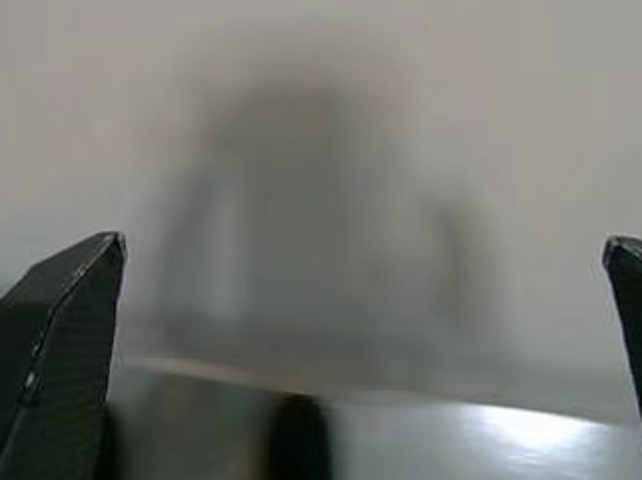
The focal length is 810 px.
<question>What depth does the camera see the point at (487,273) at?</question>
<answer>~223 millimetres</answer>
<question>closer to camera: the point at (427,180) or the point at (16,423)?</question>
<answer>the point at (16,423)</answer>
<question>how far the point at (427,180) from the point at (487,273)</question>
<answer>~30 millimetres</answer>
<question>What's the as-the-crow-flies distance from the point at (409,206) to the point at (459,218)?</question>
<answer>~14 millimetres</answer>
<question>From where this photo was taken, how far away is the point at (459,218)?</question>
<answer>~224 millimetres</answer>
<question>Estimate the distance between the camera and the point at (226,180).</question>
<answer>~236 millimetres</answer>
